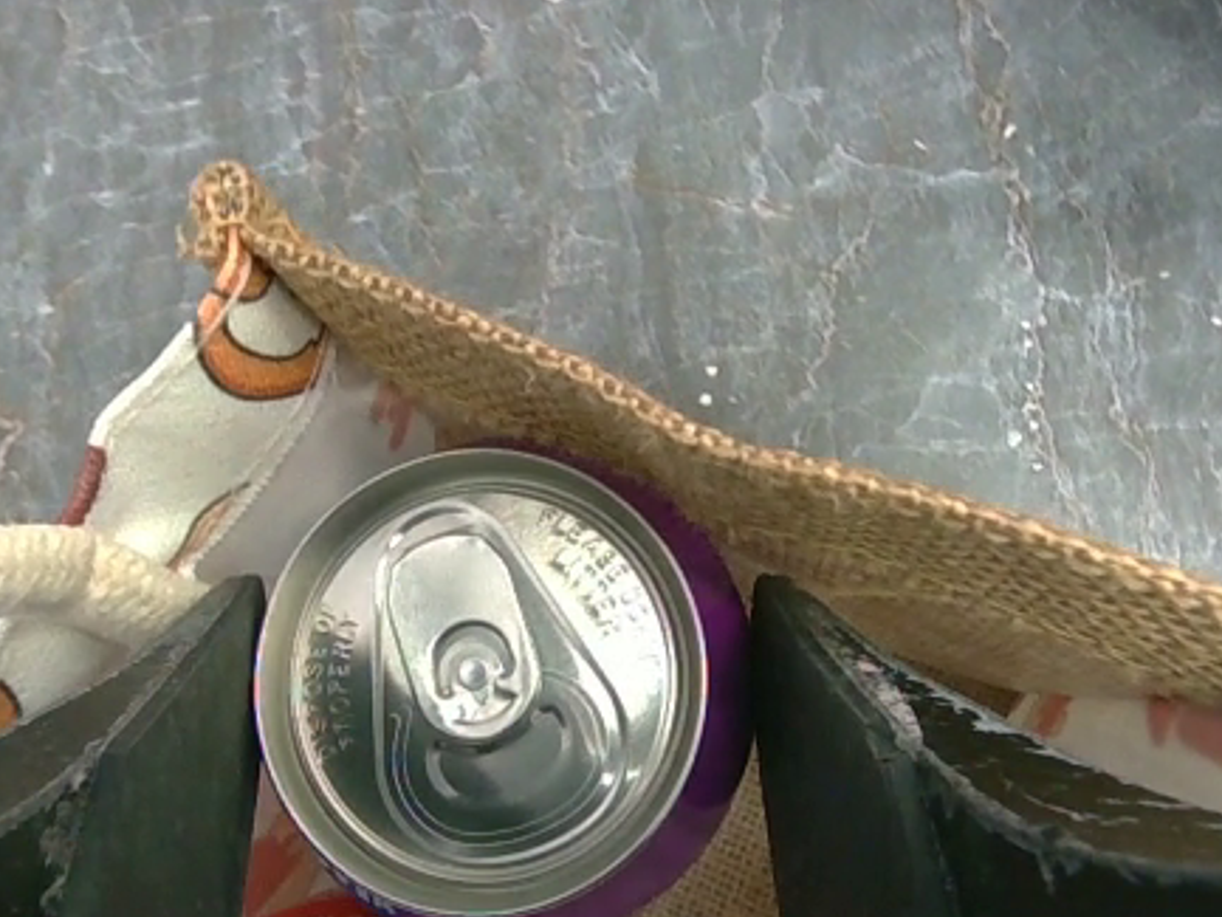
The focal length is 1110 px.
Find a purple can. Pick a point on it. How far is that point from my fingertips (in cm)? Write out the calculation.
Where the fingertips would meet: at (513, 597), depth: about 14.9 cm
Purple can: at (503, 718), depth: about 12.4 cm
Forward = object depth - fingertip depth = 12.4 - 14.9 = -2.5 cm
Right of the fingertips: about -0.1 cm
Down from the fingertips: about 1.1 cm
Distance = sqrt(forward^2 + right^2 + down^2) = sqrt((-2.5)^2 + (-0.1)^2 + 1.1^2) = 2.7 cm
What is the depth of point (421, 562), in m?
0.129
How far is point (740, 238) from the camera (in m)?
0.277
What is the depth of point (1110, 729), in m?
0.142
